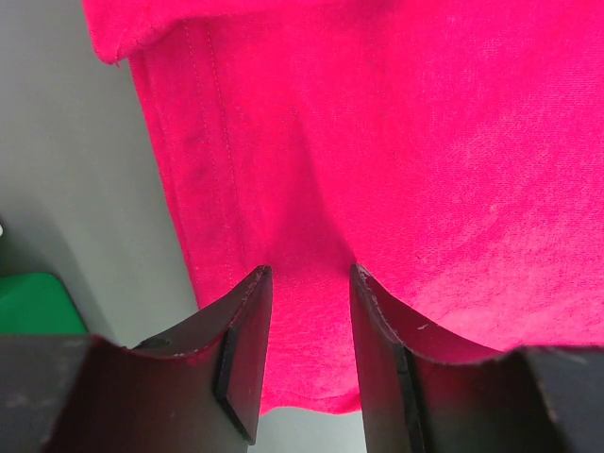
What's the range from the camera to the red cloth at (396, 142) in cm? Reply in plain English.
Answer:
Looks like 12.8 cm.
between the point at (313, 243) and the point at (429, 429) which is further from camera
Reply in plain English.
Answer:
The more distant is the point at (313, 243).
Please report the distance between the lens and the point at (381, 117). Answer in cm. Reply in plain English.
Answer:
The camera is 12.5 cm from the point at (381, 117).
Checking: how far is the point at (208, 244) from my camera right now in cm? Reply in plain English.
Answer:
Looks like 14.9 cm.
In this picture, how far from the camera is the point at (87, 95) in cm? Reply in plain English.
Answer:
Close to 13.0 cm.
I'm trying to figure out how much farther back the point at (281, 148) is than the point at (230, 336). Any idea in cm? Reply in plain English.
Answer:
Looks like 5.2 cm.
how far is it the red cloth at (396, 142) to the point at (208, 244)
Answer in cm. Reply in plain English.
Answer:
Estimated: 8.3 cm.
